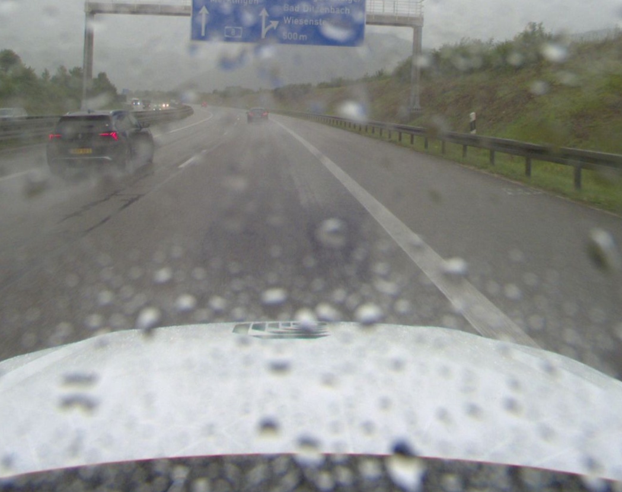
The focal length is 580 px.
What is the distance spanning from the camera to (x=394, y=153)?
3615 centimetres

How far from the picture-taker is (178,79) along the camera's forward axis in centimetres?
3418

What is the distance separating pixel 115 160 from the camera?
11.4m

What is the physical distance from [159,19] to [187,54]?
8.78 ft

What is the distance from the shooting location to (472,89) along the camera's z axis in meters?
34.1

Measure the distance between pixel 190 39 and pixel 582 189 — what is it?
94.4 feet

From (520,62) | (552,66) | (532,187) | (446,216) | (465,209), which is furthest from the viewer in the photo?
(520,62)

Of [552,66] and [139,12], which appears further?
[139,12]

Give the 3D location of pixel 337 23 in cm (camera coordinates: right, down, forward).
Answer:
(163, -1363, 3422)

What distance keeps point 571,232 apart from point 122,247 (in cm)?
510

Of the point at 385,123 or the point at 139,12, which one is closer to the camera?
the point at 139,12

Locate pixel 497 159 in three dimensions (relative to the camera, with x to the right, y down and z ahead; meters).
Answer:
(5.32, -2.51, 16.85)

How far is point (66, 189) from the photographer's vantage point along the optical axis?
11375 mm

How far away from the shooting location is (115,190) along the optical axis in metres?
11.6

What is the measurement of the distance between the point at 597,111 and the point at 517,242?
14.6 m

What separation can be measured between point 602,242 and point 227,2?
1246 inches

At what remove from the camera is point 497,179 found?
11.4 metres

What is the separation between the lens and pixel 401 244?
256 inches

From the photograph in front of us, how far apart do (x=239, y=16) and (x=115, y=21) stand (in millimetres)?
7552

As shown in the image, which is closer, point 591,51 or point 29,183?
point 29,183

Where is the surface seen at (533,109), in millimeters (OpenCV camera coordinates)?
(9014, -5506, 23522)

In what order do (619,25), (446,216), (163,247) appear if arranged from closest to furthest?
(163,247)
(446,216)
(619,25)

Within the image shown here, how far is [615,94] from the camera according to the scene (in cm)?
1898
